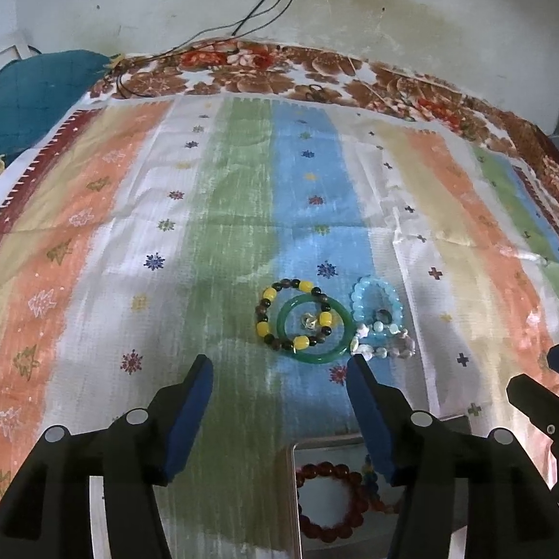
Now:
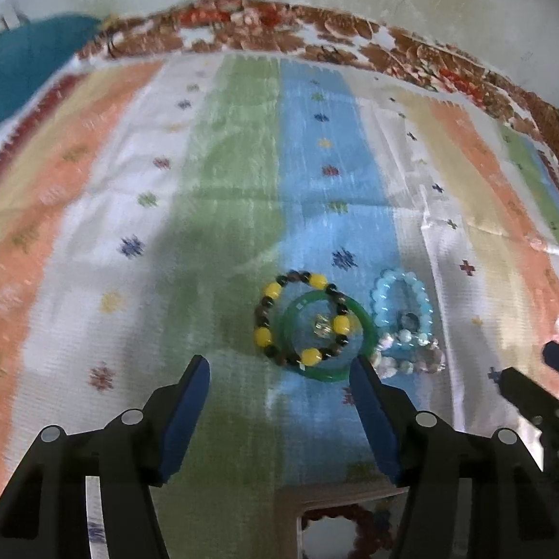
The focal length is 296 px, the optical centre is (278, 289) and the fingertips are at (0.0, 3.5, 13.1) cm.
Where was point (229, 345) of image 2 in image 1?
[236, 335]
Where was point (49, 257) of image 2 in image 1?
[83, 268]
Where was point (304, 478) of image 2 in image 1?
[299, 441]
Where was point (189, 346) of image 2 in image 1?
[205, 336]
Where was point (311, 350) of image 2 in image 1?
[301, 337]
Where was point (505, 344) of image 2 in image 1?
[475, 336]
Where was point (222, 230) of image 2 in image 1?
[228, 249]
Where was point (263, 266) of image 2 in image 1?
[261, 276]
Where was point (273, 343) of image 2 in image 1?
[271, 333]
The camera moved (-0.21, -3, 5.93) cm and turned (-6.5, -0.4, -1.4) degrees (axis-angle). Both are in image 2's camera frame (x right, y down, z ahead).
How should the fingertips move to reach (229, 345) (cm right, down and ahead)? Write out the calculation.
Same point in image 1: (236, 335)
Lens distortion: small
Corrected for the turn = (236, 335) rotated by (6.5, 0.4, 1.4) degrees = (238, 300)
Disparity in y = 300 - 345 = -45 px
Pixels from centre = 300 - 289 = 11 px
Depth = (focal length * move down - pixels from centre * move ahead) / disparity = (296 * (-3) - 11 * 5.93) / (-45) = (-888 - 65.23) / (-45) = -953.23 / (-45) = 21.2 cm
Right of the camera = (x - centre x) * depth / focal length = (229 - 278) * 21.2 / 296 = -3.5 cm
Down from the camera = (y - centre y) * depth / focal length = (345 - 289) * 21.2 / 296 = 4.0 cm
Offset = (right, down, depth) - fingertips = (-3.5, 4.0, 21.2) - (0.0, 3.5, 13.1) = (-3.5, 0.5, 8.1) cm
Would the fingertips close on that exact spot? no
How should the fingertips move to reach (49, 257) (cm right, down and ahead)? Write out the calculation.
Same point in image 1: (83, 268)
Lens distortion: too large to triangulate
Depth by eye: about 21.4 cm
Right of the camera: about -21.4 cm
Down from the camera: about -3.0 cm
Offset = (right, down, depth) - fingertips = (-21.4, -3.0, 21.4) - (0.0, 3.5, 13.1) = (-21.4, -6.5, 8.3) cm
Would the fingertips close on that exact spot? no
